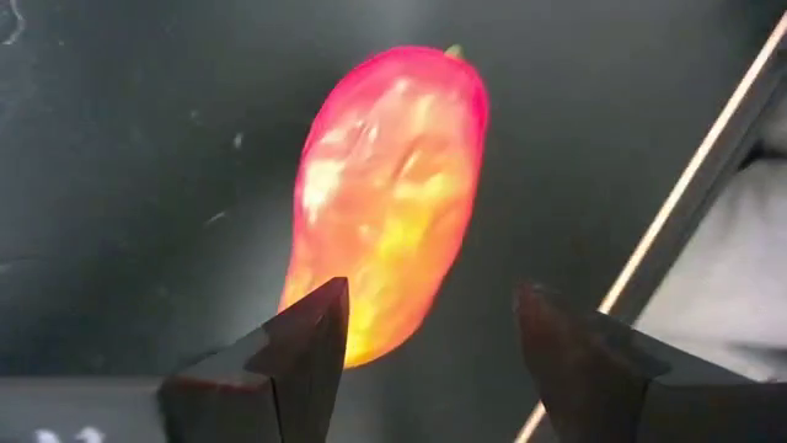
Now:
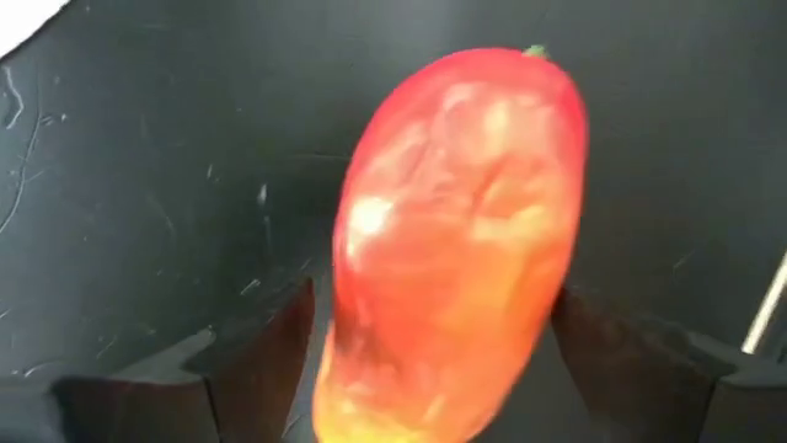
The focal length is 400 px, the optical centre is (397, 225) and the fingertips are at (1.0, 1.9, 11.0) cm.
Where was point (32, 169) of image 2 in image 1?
[28, 85]
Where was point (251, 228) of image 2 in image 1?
[225, 167]
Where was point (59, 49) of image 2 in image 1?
out of view
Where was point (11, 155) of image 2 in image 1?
[10, 68]
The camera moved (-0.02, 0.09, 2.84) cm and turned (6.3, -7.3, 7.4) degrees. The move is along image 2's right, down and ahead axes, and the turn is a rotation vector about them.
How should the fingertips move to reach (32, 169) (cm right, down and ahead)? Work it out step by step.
Same point in image 1: (28, 85)
Lens distortion: small
Corrected for the turn = (28, 85) rotated by (-6.3, 7.3, -7.4) degrees = (110, 183)
Disparity in x = 110 - 32 = 78 px
Pixels from centre = 110 - 397 = -287 px
Depth = (focal length × move right - pixels from centre × move ahead) / disparity = (400 × (-0.02) - (-287) × 2.84) / 78 = (-8 - (-815.08)) / 78 = 807.08 / 78 = 10.3 cm
Right of the camera = (x - centre x) × depth / focal length = (32 - 397) × 10.3 / 400 = -9.4 cm
Down from the camera = (y - centre y) × depth / focal length = (169 - 225) × 10.3 / 400 = -1.4 cm
From the fingertips = (right, down, depth) - fingertips = (-9.4, -1.4, 10.3) - (1.0, 1.9, 11.0) = (-10.4, -3.3, -0.7) cm
Between the fingers? no
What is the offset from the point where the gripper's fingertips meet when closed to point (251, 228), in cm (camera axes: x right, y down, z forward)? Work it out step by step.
Same point in image 1: (225, 167)
Lens distortion: small
Corrected for the turn = (225, 167) rotated by (-6.3, 7.3, -7.4) degrees = (281, 231)
Disparity in x = 281 - 251 = 30 px
Pixels from centre = 281 - 397 = -116 px
Depth = (focal length × move right - pixels from centre × move ahead) / disparity = (400 × (-0.02) - (-116) × 2.84) / 30 = (-8 - (-329.44)) / 30 = 321.44 / 30 = 10.7 cm
Right of the camera = (x - centre x) × depth / focal length = (251 - 397) × 10.7 / 400 = -3.9 cm
Down from the camera = (y - centre y) × depth / focal length = (228 - 225) × 10.7 / 400 = 0.1 cm
From the fingertips = (right, down, depth) - fingertips = (-3.9, 0.1, 10.7) - (1.0, 1.9, 11.0) = (-4.9, -1.8, -0.3) cm
Between the fingers? no
